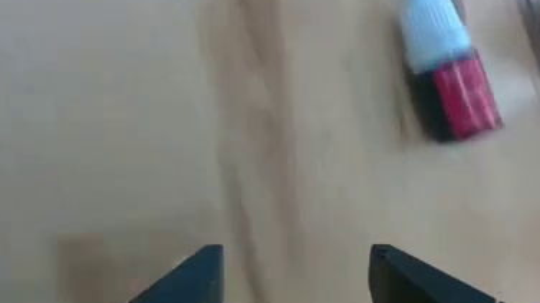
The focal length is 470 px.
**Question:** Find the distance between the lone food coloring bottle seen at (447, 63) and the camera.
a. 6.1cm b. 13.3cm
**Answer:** b

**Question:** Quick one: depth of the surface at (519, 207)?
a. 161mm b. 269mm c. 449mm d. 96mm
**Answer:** a

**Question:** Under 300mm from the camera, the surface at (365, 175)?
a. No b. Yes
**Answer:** b

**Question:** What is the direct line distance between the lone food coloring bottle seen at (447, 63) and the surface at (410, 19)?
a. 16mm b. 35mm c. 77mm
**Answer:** a

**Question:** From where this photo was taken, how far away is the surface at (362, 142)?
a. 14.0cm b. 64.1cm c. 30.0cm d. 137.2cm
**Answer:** a

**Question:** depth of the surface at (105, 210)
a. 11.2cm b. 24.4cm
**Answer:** a

